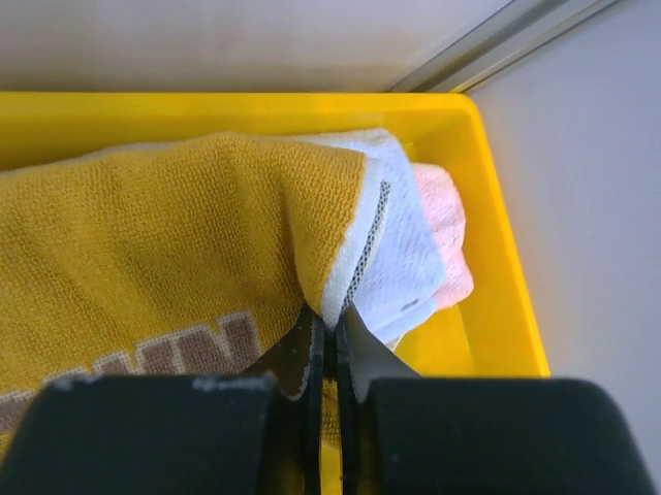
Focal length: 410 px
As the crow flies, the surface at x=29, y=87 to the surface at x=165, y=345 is 13 centimeters.
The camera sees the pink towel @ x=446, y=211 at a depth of 31 centimeters.
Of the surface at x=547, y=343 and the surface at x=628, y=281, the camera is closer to the surface at x=628, y=281.
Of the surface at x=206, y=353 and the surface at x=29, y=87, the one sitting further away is the surface at x=29, y=87.
